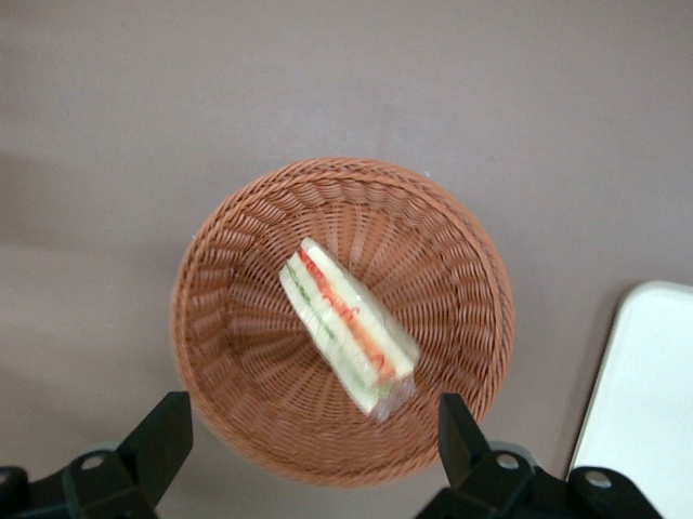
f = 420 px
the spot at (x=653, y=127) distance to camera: 0.384 m
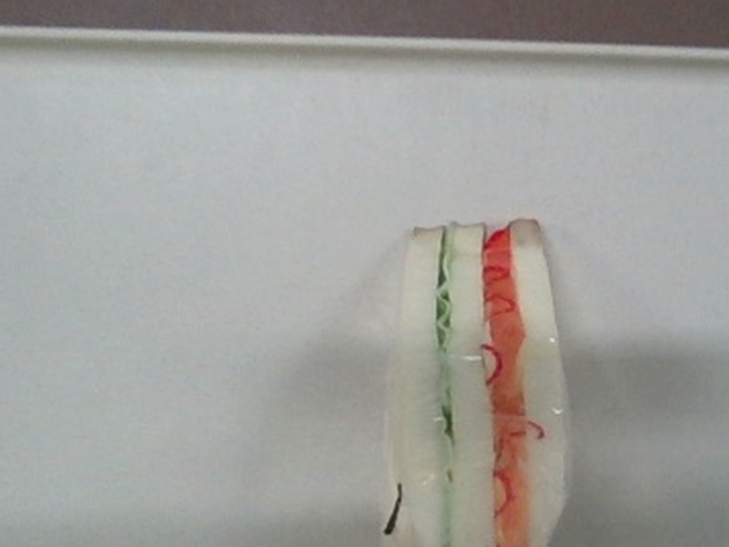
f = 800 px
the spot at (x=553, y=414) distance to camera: 0.235 m
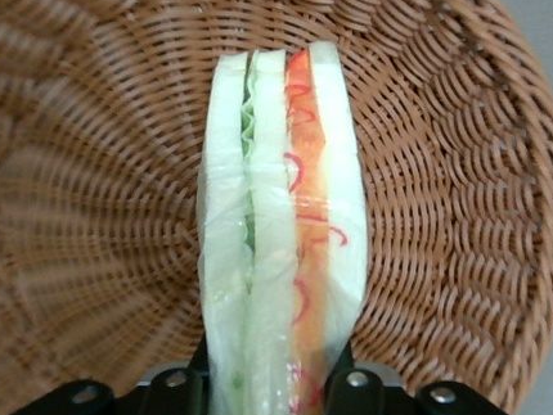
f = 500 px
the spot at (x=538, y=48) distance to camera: 0.247 m
